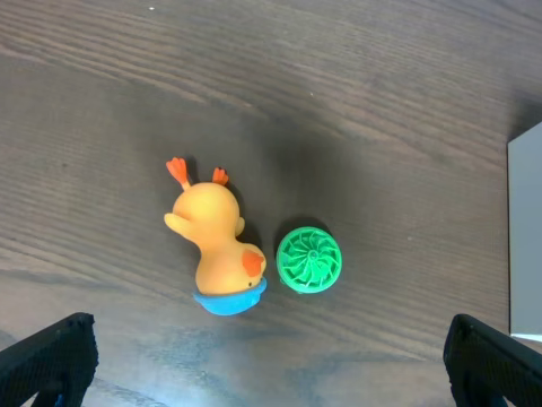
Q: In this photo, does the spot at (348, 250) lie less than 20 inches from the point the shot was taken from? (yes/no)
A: yes
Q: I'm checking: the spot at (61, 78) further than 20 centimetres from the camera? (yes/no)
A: yes
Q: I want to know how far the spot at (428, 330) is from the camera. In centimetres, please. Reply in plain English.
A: From the viewpoint of this photo, the spot at (428, 330) is 30.5 centimetres away.
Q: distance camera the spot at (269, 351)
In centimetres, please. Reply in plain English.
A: Looking through the camera, the spot at (269, 351) is about 28.7 centimetres away.
